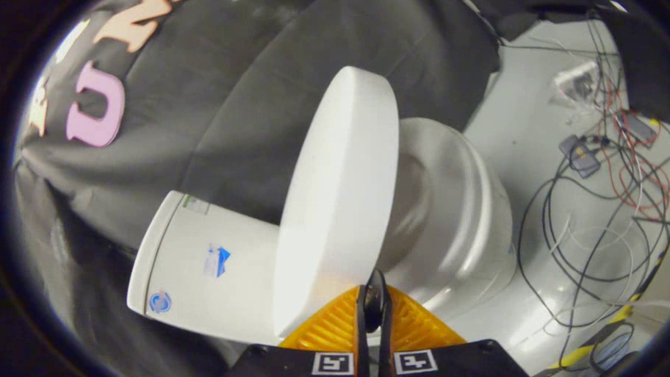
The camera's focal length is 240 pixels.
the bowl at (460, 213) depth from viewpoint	8.1 inches
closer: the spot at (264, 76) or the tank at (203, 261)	the tank at (203, 261)
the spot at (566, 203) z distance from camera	13.8 inches
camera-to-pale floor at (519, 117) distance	22.0 inches
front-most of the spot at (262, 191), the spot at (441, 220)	the spot at (441, 220)
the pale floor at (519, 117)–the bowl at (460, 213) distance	25.2 inches
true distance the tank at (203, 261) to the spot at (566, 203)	30.9 inches
